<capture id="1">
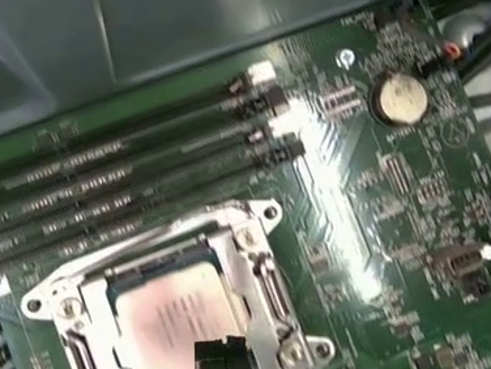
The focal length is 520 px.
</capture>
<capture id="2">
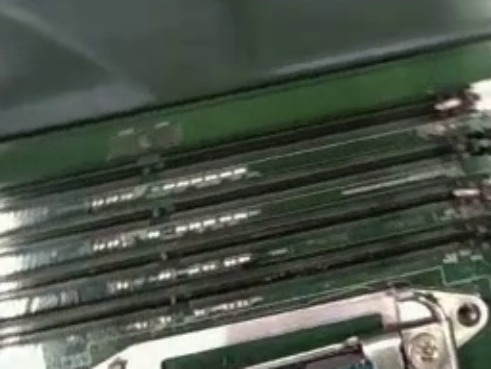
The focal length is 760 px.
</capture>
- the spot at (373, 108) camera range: 0.178 meters.
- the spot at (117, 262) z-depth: 0.181 meters.
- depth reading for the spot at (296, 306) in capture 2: 0.179 meters.
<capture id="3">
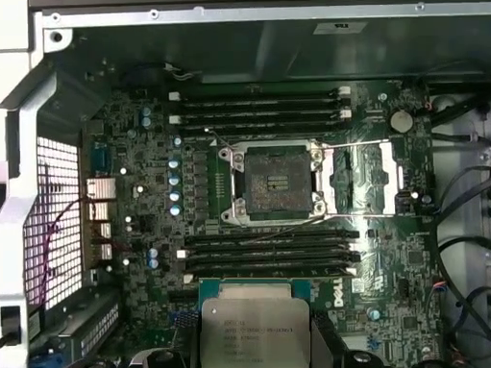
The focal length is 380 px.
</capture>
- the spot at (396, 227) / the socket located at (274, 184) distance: 0.117 meters.
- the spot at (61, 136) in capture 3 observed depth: 0.267 meters.
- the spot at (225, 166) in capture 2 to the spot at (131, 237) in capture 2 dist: 0.028 meters.
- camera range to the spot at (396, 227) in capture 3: 0.350 meters.
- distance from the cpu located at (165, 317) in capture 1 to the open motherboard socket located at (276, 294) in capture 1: 0.042 meters.
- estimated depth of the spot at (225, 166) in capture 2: 0.179 meters.
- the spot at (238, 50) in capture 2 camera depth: 0.136 meters.
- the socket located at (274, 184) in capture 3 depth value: 0.342 meters.
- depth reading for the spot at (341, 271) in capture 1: 0.208 meters.
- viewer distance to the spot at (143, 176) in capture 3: 0.337 meters.
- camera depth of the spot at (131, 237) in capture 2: 0.181 meters.
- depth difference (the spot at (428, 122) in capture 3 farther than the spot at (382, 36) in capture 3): 0.099 meters.
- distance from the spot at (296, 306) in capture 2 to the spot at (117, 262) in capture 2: 0.043 meters.
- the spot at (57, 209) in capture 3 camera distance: 0.253 meters.
